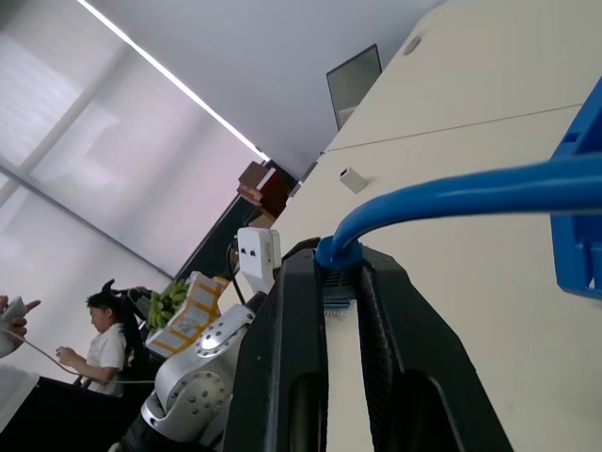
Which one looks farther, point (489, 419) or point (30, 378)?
point (30, 378)

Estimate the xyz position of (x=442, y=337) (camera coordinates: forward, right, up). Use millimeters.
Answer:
(65, 26, -19)

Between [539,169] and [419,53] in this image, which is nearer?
[539,169]

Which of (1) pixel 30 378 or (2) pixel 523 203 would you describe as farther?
(1) pixel 30 378

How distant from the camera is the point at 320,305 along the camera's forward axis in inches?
2.77

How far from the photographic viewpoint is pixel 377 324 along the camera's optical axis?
6.9 centimetres

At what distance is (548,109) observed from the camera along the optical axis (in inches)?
12.45

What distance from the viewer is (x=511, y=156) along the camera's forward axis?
31.8cm

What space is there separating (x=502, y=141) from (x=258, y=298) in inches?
10.48

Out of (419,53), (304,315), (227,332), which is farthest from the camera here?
(419,53)

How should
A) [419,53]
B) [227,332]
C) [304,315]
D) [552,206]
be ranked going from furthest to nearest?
1. [419,53]
2. [227,332]
3. [304,315]
4. [552,206]

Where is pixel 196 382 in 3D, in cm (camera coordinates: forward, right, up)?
(29.3, -7.9, -12.4)

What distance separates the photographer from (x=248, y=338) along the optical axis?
2.61 inches

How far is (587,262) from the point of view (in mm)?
163

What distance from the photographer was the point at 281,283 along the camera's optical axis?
76mm

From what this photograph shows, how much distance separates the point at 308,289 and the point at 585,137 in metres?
0.170

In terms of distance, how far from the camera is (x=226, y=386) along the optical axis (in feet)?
0.992

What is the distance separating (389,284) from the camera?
75 mm

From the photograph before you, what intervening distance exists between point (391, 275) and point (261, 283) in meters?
0.268

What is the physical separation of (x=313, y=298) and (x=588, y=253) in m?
0.155

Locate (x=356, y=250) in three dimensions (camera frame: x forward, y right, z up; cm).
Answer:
(8.6, 1.4, -0.5)

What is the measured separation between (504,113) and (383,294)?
0.366m
